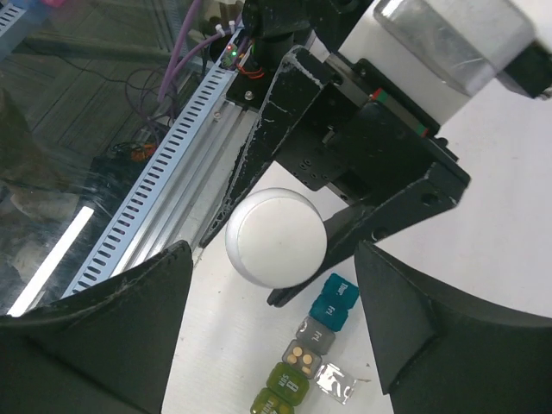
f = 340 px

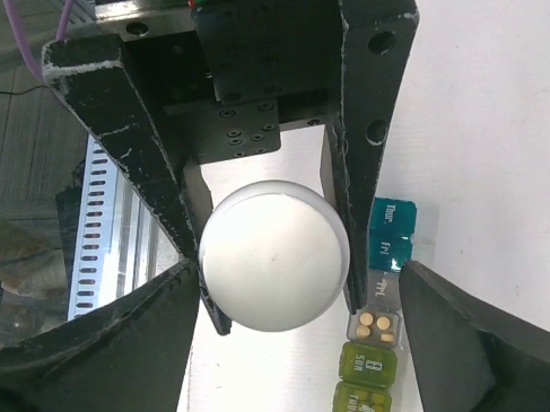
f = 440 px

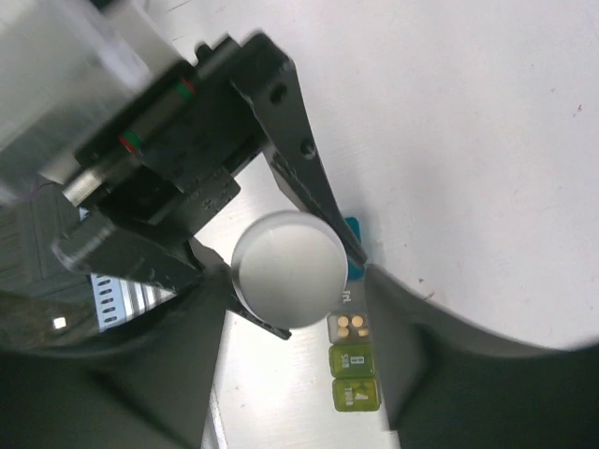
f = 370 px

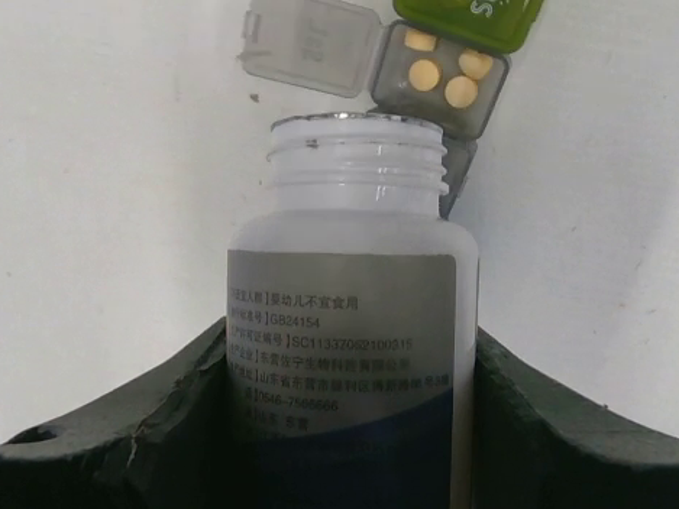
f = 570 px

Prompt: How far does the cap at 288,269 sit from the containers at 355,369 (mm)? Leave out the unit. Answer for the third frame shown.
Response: 227

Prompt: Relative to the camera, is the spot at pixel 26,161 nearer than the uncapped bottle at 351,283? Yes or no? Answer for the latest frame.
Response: No.

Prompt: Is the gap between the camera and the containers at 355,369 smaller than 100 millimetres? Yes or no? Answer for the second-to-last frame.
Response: No.

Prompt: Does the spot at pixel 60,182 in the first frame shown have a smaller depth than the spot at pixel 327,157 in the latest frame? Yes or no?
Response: No.

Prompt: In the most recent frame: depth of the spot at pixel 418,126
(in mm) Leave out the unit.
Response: 103

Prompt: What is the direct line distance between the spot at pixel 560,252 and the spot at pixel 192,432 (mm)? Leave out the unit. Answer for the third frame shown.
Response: 339

